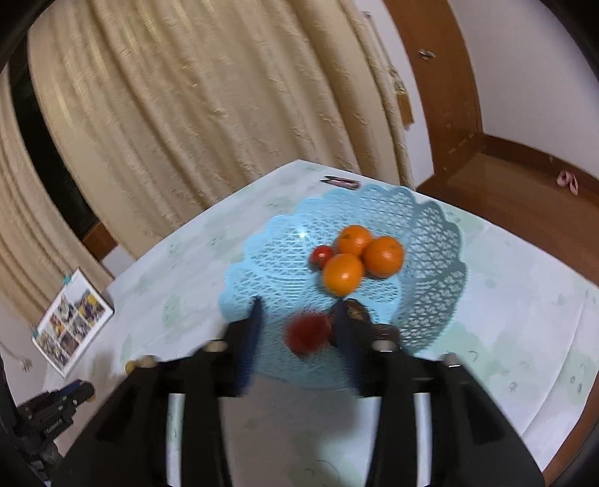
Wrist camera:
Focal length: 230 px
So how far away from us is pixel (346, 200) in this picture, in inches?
around 10.1 in
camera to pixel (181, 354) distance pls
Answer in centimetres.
around 23.5 cm
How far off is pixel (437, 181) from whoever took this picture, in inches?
around 52.8 in
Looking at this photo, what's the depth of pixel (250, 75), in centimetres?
around 61.0 cm
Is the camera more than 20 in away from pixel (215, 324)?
no
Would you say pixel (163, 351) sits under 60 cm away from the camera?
yes
